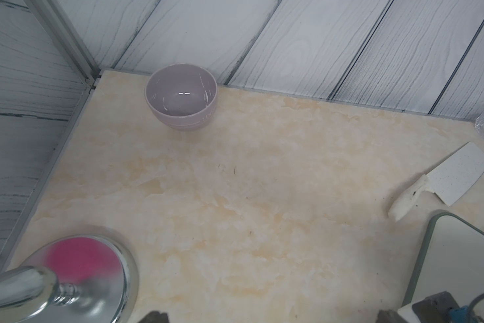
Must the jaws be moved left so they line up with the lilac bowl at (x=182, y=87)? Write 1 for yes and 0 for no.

1

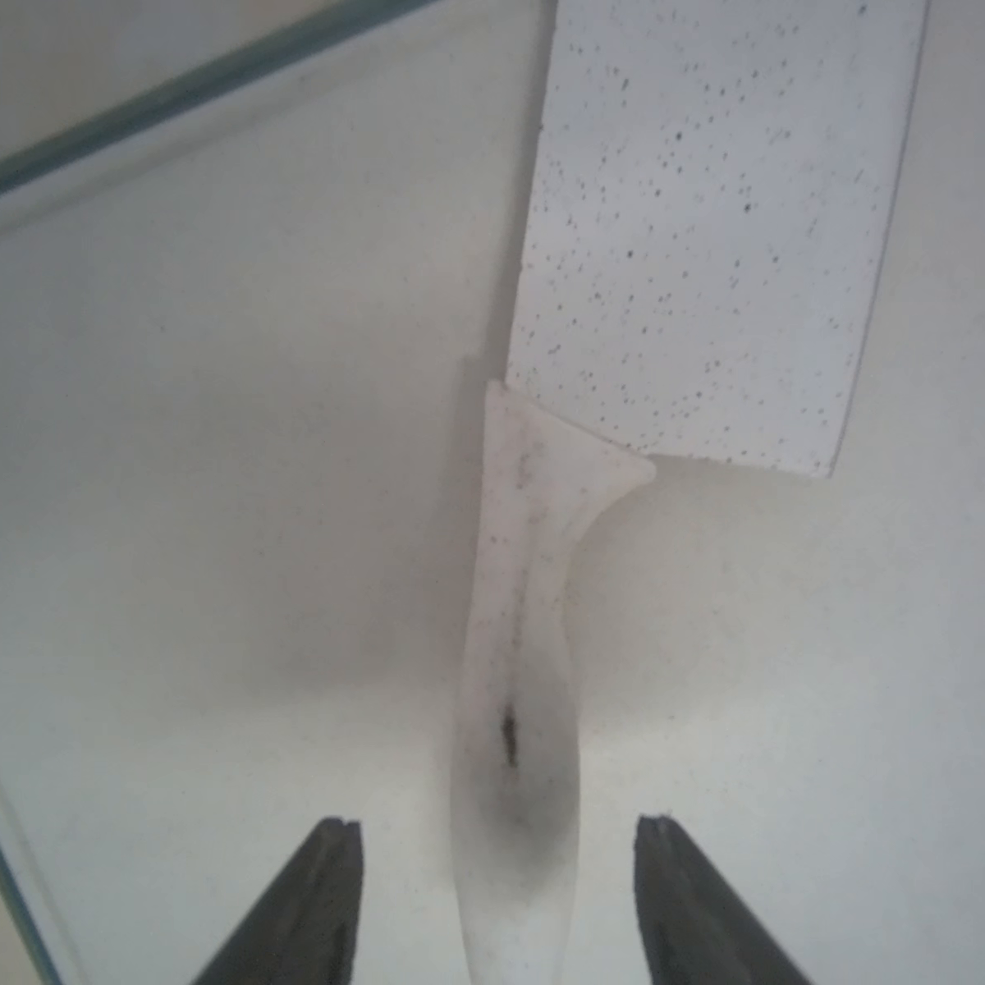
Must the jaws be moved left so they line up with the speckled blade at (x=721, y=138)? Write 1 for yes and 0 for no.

0

